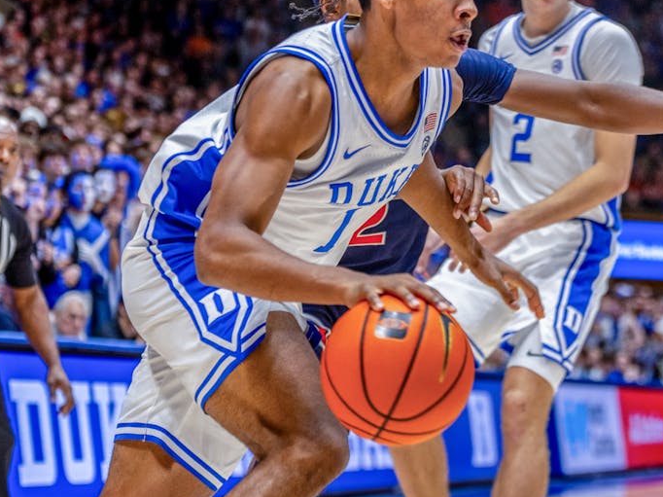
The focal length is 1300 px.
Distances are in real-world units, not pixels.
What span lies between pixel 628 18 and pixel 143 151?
1434 centimetres

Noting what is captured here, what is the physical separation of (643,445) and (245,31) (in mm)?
8605

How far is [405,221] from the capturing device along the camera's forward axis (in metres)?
4.40

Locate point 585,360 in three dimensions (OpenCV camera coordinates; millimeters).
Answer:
(3033, 1334, 15463)

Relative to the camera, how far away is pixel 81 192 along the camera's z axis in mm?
9055

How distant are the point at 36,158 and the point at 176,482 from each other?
8.00 metres

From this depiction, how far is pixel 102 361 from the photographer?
7.68 m

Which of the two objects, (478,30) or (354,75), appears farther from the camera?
(478,30)

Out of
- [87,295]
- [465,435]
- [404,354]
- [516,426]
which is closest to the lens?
[404,354]

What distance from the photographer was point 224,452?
3243mm

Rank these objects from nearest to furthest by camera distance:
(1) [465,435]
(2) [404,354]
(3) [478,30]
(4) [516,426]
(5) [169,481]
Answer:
1. (2) [404,354]
2. (5) [169,481]
3. (4) [516,426]
4. (1) [465,435]
5. (3) [478,30]

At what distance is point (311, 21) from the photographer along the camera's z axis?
18503mm

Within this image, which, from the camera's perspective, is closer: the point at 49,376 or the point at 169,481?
the point at 169,481

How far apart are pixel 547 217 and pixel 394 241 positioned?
683 millimetres

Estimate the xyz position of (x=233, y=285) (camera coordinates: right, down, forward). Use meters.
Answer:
(-0.21, 0.08, 2.75)

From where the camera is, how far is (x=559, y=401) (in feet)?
41.2

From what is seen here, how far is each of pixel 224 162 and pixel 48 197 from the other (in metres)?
6.98

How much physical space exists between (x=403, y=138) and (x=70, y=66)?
12721mm

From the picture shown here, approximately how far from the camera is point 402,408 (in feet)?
8.95

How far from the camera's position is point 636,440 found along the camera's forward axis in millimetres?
14500

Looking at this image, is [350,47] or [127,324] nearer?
[350,47]

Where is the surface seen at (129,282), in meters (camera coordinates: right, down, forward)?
(-0.51, 0.09, 3.28)

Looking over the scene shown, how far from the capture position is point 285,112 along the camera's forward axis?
286 cm
